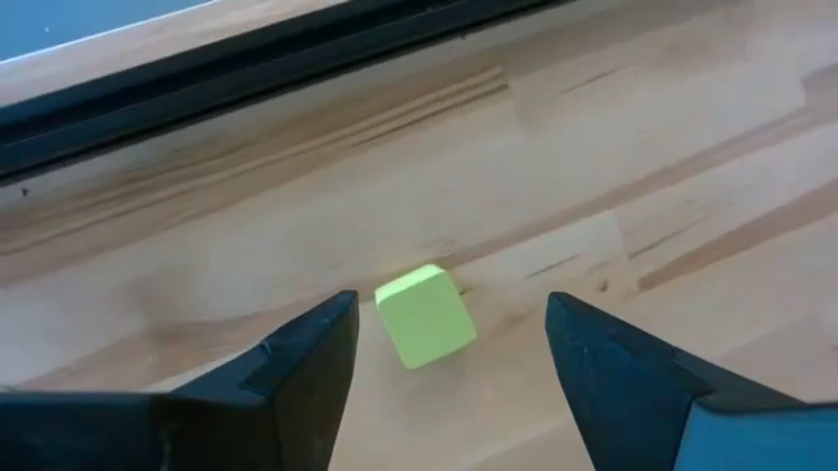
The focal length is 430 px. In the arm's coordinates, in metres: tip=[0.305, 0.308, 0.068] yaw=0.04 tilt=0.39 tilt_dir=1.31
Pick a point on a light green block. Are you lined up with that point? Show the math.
Light green block: pixel (428, 325)
Going straight down, the gripper lands at: (433, 293)
Error right in the image ~ -0.002 m
Error up in the image ~ -0.012 m
Image right, in the arm's axes = (cos(yaw), sin(yaw)) = (cos(0.04), sin(0.04)) = (0.999, 0.040)
Image up, in the arm's axes = (-sin(yaw), cos(yaw)) = (-0.040, 0.999)
Move = error right * image right + error up * image up = -0.002 * (0.999, 0.040) + (-0.012) * (-0.040, 0.999) = (-0.002, -0.012) m
Target = tip + move = (0.305, 0.308) + (-0.002, -0.012) = (0.303, 0.296) m
Distance to move = sqrt((-0.002)**2 + (-0.012)**2) = 0.012 m
Lined up (within 0.02 m)? 0.012 < 0.02, so yes
